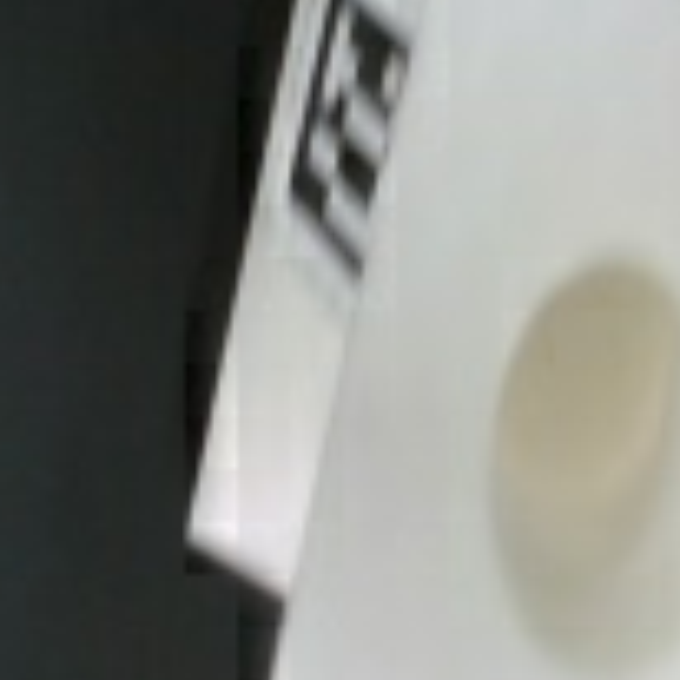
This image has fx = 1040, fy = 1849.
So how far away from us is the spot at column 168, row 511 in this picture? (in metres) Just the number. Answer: 0.177
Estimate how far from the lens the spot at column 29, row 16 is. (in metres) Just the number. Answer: 0.166
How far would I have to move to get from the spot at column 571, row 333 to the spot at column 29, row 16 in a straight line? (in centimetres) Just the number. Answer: 9.0
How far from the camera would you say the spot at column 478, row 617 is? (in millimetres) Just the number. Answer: 106
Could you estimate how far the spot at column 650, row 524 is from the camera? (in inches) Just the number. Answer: 4.6
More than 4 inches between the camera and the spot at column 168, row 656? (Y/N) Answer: Y
